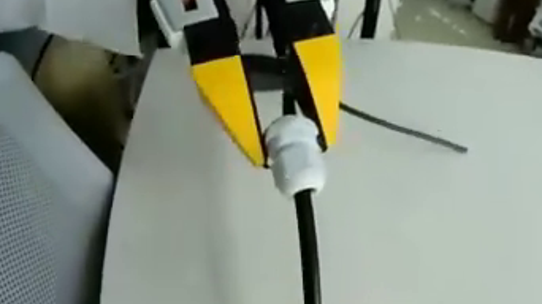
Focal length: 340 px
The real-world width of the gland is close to 2.1 cm.
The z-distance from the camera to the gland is 12.3 cm.
